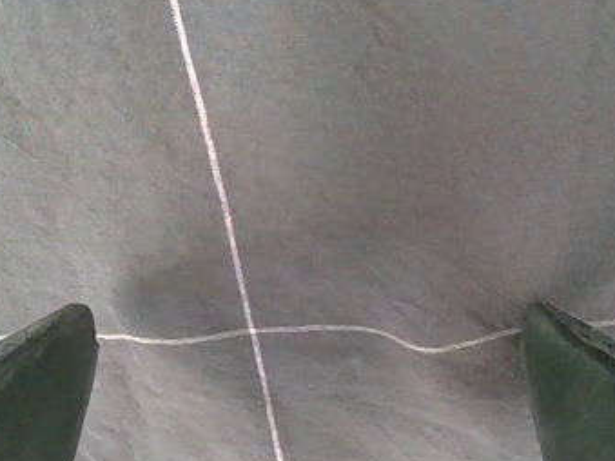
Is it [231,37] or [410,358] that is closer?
[231,37]

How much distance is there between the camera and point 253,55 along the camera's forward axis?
126 mm

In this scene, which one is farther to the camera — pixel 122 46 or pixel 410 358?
pixel 410 358

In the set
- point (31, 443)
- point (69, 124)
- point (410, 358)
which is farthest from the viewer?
point (410, 358)

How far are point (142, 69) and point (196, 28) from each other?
0.014m

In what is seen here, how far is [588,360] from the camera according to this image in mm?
112

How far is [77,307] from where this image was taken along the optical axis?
0.141 metres

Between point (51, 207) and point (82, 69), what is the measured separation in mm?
35

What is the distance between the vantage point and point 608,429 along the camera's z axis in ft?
0.344

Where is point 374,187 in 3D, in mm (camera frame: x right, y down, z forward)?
(13, -8, 139)

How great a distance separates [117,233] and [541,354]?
0.300 feet

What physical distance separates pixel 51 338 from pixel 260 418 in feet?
0.241

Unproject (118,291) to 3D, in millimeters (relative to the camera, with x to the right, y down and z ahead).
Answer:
(-44, 14, 165)

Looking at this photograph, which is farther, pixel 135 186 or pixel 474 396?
pixel 474 396

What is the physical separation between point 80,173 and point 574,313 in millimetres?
107

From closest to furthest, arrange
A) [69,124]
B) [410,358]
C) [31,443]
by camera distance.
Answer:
[31,443]
[69,124]
[410,358]

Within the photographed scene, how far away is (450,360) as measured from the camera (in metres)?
0.162

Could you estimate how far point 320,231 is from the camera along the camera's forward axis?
147mm

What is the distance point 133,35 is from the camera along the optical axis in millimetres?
128

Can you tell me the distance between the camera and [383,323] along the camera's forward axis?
0.521 feet

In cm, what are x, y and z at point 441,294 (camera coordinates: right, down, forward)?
(2.9, 1.4, 15.2)

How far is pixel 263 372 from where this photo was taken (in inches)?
6.83

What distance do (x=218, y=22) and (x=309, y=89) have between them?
2.0 cm
